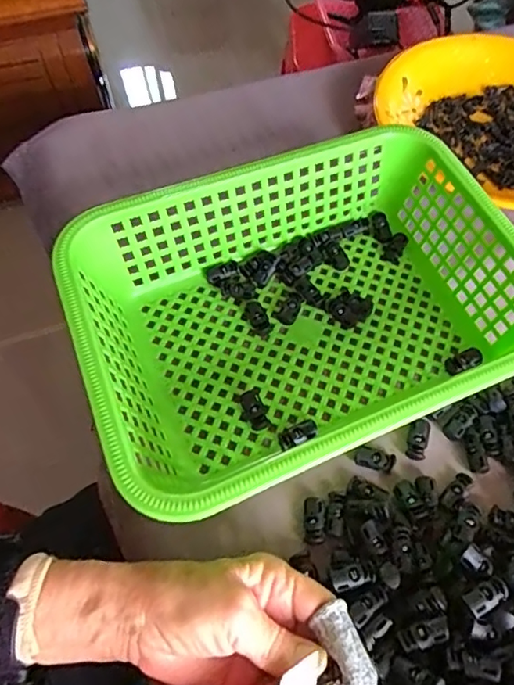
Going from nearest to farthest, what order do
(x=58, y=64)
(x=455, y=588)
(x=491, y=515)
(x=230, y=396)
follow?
(x=455, y=588) < (x=491, y=515) < (x=230, y=396) < (x=58, y=64)

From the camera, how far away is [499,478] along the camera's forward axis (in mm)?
357

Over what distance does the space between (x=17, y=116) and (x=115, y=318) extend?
71.9 centimetres

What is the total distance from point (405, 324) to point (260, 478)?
0.626ft

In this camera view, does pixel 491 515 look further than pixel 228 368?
No

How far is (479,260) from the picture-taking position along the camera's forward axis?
1.269ft

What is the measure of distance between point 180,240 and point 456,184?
21.5 centimetres

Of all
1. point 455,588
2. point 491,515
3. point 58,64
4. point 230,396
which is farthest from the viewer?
point 58,64

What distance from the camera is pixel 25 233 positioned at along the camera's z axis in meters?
1.108

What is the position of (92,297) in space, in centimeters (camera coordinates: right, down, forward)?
(-10.7, -3.0, 36.0)

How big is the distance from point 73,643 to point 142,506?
0.075 meters

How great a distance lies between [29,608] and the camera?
0.931 ft

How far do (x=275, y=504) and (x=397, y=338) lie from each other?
0.501 feet

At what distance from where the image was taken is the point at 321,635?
290mm

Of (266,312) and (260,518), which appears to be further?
(266,312)

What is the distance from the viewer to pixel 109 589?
11.31 inches

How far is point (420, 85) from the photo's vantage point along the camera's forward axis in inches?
20.84

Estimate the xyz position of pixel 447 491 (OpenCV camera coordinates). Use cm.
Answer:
(12.6, 9.8, 35.2)

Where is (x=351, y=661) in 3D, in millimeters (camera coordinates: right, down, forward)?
(48, 158, 275)

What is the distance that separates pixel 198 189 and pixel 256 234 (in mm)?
69

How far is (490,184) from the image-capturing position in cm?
47.2

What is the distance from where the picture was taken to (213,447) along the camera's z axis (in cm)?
37.3
